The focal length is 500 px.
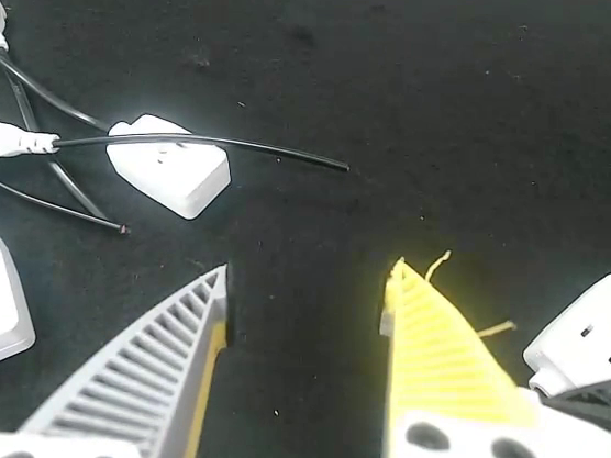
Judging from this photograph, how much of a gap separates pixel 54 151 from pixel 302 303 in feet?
0.412

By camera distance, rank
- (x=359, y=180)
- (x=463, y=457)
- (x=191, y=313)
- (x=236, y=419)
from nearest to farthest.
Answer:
(x=463, y=457) → (x=191, y=313) → (x=236, y=419) → (x=359, y=180)

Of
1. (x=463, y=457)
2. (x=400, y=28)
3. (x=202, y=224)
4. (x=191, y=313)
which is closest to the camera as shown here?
(x=463, y=457)

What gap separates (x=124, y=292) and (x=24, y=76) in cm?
12.6

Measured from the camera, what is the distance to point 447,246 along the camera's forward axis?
218 millimetres

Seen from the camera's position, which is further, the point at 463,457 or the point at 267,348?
the point at 267,348

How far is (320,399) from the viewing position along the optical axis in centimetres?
17.8

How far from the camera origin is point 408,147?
247 mm

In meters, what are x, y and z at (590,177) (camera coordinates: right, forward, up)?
(0.137, 0.247, 0.025)

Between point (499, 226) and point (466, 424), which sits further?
point (499, 226)

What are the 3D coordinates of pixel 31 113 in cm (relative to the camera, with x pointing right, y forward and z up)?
(-13.0, 23.1, 5.5)

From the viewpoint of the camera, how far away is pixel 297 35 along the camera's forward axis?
0.289 m

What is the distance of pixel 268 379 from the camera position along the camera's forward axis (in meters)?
0.179

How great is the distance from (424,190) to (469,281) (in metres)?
0.048

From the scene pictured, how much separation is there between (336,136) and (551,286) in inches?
4.54

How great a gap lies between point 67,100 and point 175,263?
112mm

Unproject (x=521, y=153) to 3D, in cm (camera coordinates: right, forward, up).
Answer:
(10.7, 25.2, 3.8)

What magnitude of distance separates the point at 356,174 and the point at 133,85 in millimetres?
125

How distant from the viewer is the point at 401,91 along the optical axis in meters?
0.269

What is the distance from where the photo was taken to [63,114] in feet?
0.775

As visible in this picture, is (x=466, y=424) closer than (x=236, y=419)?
Yes

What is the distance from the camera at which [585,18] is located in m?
0.320

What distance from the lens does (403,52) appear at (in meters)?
0.288
